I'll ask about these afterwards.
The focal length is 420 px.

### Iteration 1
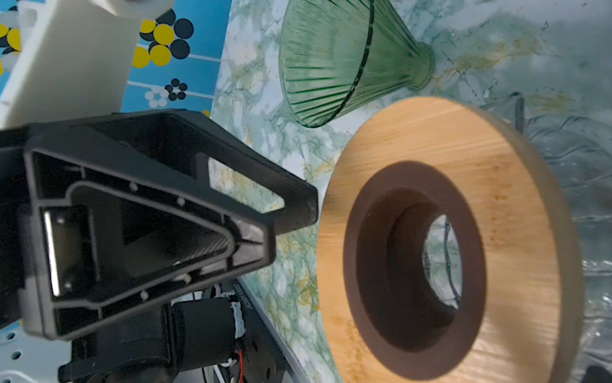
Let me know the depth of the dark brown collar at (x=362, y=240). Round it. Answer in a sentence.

The distance from the camera to the dark brown collar at (x=362, y=240) is 6 inches.

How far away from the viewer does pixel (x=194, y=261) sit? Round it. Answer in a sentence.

Relative to the camera, pixel (x=194, y=261) sits at a depth of 6 inches.

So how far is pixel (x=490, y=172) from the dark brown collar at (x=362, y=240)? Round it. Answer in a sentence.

The vector from pixel (x=490, y=172) to the dark brown collar at (x=362, y=240) has a length of 2 inches.


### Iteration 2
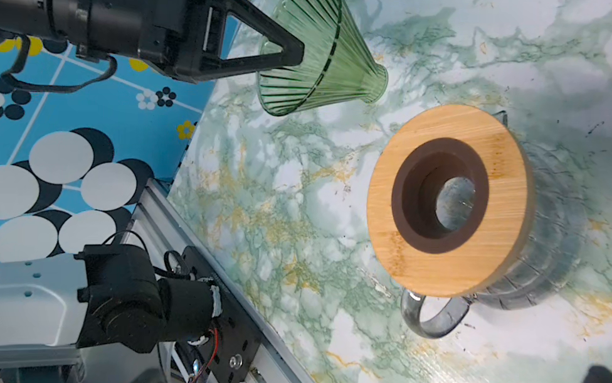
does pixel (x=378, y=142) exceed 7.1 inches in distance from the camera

Yep

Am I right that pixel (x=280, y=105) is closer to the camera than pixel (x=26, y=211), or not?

Yep

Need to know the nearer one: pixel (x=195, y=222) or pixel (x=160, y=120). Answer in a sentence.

Looking at pixel (x=195, y=222) and pixel (x=160, y=120), the camera sits closer to pixel (x=195, y=222).


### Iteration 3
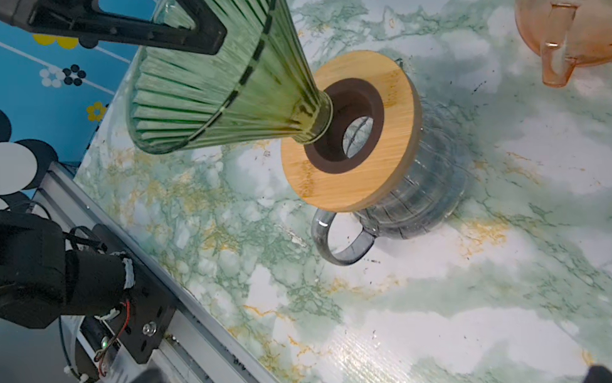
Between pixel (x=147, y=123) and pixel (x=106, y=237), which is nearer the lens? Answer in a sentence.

For pixel (x=106, y=237) versus pixel (x=147, y=123), closer to the camera is pixel (x=147, y=123).

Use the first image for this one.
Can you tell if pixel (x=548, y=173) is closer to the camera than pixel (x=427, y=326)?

Yep

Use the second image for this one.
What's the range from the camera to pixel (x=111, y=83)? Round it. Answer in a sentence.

The distance between the lens and pixel (x=111, y=83) is 27 inches.

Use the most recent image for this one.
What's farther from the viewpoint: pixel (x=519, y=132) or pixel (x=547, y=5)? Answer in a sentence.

As for pixel (x=519, y=132) and pixel (x=547, y=5), the farther away is pixel (x=519, y=132).

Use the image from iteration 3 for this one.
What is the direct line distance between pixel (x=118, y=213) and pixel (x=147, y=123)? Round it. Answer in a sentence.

From pixel (x=118, y=213) to pixel (x=147, y=123) it is 17 inches.

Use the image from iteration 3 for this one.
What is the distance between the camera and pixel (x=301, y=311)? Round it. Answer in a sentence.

In camera coordinates, pixel (x=301, y=311) has a depth of 15 inches.

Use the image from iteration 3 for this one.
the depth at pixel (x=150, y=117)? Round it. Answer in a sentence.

The camera depth at pixel (x=150, y=117) is 8 inches.

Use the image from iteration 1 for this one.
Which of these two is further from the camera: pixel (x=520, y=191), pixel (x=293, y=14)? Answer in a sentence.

Between pixel (x=520, y=191) and pixel (x=293, y=14), the object deeper in the scene is pixel (x=293, y=14).

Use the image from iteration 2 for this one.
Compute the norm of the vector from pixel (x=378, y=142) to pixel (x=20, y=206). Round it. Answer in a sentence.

From pixel (x=378, y=142) to pixel (x=20, y=206) it is 22 inches.

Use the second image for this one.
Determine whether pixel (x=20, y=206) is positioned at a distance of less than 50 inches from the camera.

Yep

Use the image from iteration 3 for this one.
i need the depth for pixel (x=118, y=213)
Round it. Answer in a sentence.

The distance from the camera to pixel (x=118, y=213) is 24 inches.

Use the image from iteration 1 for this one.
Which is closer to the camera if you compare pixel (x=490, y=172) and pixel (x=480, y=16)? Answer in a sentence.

The nearer to the camera, of pixel (x=490, y=172) and pixel (x=480, y=16), is pixel (x=490, y=172).

